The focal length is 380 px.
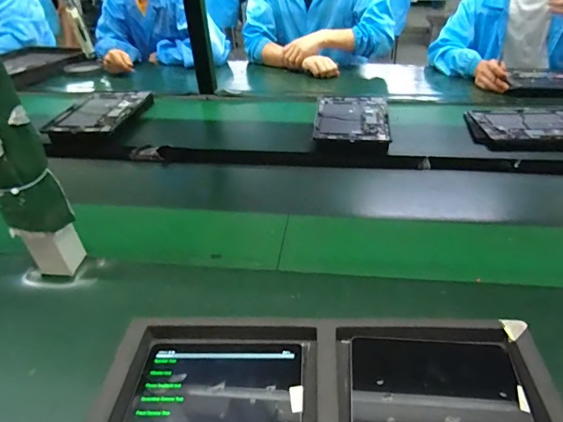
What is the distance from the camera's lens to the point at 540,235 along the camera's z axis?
1.776 ft

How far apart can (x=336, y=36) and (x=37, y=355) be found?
110.3cm

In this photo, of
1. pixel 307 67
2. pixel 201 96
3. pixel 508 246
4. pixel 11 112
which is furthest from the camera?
pixel 307 67

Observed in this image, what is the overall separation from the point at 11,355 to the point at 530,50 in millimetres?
1541

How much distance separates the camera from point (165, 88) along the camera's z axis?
1.306 metres

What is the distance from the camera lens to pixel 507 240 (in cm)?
53.7

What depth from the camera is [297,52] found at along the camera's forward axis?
47.51 inches

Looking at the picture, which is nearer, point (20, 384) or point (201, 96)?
point (20, 384)

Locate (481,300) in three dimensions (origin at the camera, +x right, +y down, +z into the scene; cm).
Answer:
(25.3, 11.4, 46.6)

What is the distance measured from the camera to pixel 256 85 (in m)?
1.317

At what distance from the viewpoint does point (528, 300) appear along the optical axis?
0.463 m

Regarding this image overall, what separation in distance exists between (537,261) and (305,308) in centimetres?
32.5

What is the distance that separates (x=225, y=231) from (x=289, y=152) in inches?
11.87

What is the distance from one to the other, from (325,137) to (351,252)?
0.327 metres

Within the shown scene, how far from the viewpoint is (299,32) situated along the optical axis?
1.341 metres

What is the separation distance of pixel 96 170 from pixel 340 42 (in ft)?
2.653

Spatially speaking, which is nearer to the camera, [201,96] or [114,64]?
[201,96]

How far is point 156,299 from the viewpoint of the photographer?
1.631ft

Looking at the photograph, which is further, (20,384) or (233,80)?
(233,80)

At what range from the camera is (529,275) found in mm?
485

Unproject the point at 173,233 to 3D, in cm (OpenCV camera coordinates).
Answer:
(-16.7, 3.6, 60.8)

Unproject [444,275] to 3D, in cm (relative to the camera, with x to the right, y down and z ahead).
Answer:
(22.4, 8.9, 51.0)

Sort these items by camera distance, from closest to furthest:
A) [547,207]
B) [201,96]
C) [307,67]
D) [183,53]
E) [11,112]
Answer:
1. [11,112]
2. [547,207]
3. [201,96]
4. [307,67]
5. [183,53]
